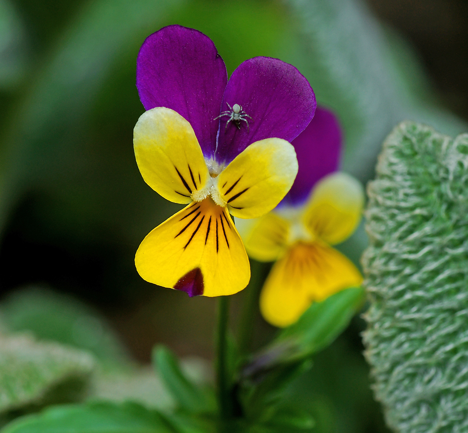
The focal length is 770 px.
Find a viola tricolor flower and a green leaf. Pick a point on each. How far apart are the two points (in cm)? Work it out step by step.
Viola tricolor flower: pixel (212, 154), depth: about 7.6 cm
Green leaf: pixel (309, 331), depth: about 9.5 cm
Difference in the image plane: about 2.3 cm
Depth difference = 9.5 - 7.6 = 1.9 cm
Straight-line distance = sqrt(difference in the image plane^2 + depth difference^2) = sqrt(2.3^2 + 1.9^2) = 3.0 cm
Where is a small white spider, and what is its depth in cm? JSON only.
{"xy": [235, 115], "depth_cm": 7.1}
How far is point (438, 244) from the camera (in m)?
0.08
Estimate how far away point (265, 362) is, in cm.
9.0
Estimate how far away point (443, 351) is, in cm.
8.3
